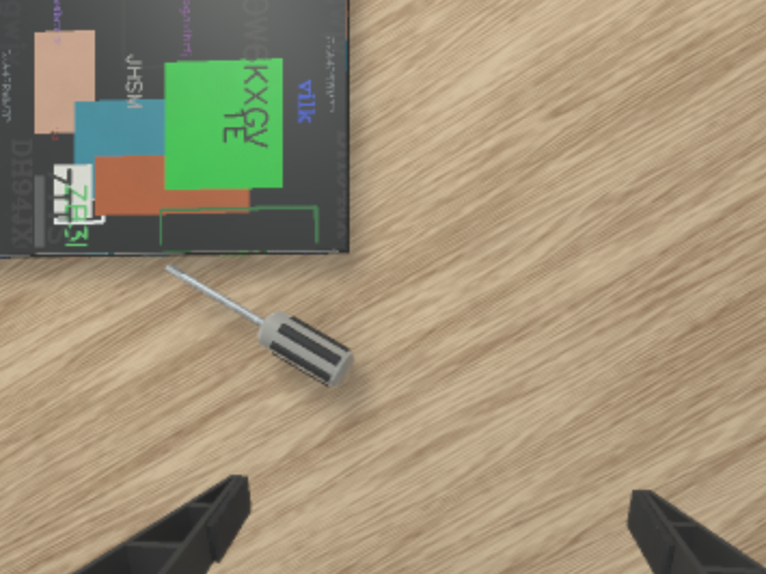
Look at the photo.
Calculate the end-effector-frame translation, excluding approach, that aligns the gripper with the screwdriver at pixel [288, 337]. Left 7.8 cm and up 0.9 cm
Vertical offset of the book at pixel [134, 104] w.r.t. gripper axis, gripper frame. Up 12.6 cm
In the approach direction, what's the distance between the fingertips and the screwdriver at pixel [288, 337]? About 12.4 cm
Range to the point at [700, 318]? About 26.1 cm
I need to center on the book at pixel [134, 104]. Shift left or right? Left
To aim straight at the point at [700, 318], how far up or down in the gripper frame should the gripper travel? Up 1.6 cm
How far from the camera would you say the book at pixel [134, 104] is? About 26.5 cm
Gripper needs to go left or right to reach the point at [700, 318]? Right
